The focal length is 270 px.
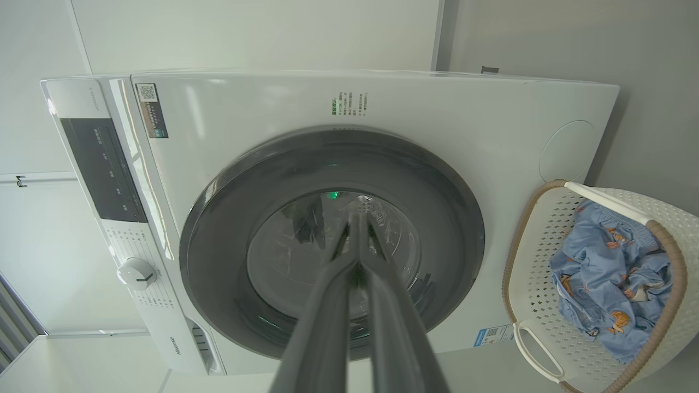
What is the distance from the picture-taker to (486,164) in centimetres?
40.3

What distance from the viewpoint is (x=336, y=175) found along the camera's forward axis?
34.9 centimetres

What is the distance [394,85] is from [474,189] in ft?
0.680

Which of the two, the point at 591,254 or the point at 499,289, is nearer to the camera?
the point at 591,254

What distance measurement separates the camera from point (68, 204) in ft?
2.948

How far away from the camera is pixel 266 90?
323 mm

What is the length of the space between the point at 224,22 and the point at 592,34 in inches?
35.29

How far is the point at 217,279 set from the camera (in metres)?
0.387

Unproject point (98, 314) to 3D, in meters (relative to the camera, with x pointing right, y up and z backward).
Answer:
(-1.047, -0.509, -1.090)

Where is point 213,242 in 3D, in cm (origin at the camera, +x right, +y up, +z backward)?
(-18.2, -6.6, -36.5)

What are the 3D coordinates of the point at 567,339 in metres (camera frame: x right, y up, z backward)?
(0.370, -0.245, -0.437)

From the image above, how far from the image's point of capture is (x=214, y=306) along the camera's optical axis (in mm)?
397

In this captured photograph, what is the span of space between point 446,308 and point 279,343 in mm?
286

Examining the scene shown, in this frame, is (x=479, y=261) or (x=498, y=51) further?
(x=498, y=51)

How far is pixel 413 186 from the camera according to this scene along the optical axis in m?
0.362

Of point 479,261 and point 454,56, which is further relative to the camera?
point 454,56

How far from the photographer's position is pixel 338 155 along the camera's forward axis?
1.086ft

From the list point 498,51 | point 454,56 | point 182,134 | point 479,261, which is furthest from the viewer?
point 454,56

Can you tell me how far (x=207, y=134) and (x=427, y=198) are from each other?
29.8cm

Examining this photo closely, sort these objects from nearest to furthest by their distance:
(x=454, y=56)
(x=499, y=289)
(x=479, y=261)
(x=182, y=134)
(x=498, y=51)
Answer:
(x=182, y=134), (x=479, y=261), (x=499, y=289), (x=498, y=51), (x=454, y=56)

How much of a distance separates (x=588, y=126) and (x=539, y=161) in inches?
3.55

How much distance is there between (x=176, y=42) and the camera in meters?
0.796

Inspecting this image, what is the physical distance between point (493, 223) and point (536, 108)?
0.189 m
